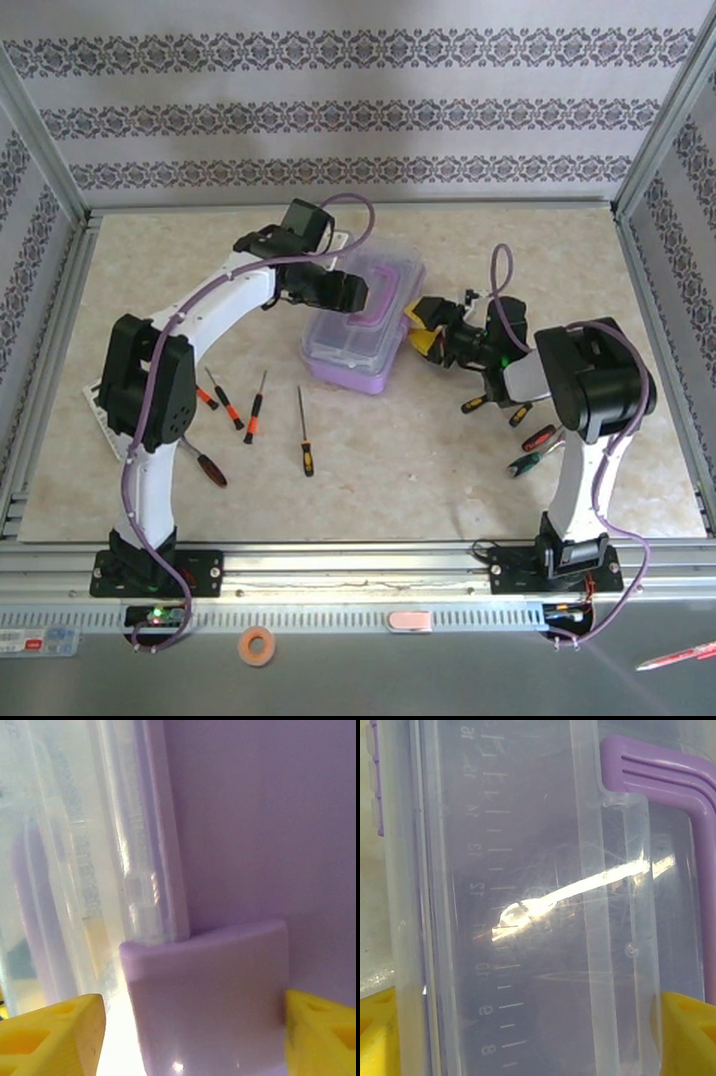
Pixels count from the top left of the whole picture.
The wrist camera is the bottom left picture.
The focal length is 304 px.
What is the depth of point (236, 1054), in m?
0.089
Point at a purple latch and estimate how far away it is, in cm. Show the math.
Pixel: (204, 1003)
Edge pixels: (130, 998), (283, 998)
Size in the image = 283 - 130 = 153 px
Real size ≈ 4.4 cm
Distance = focal length · real size / size in the image = 304 · 4.4 / 153 = 8.7 cm
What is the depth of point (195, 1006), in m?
0.084
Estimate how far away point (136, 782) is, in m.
0.078
